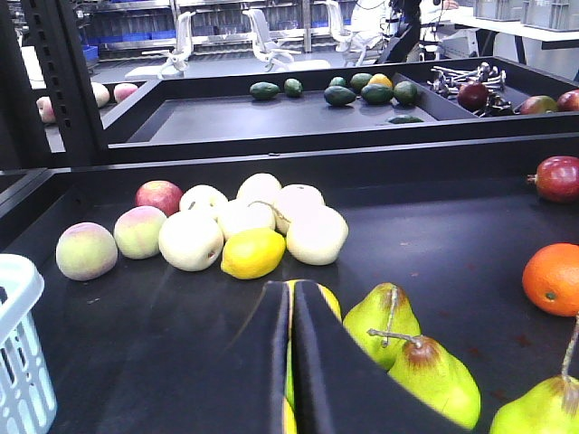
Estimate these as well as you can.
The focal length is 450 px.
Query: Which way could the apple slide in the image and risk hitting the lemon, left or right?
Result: Right.
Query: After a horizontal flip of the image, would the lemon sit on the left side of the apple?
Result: Yes.
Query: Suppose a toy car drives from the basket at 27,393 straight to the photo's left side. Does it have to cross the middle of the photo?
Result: No.
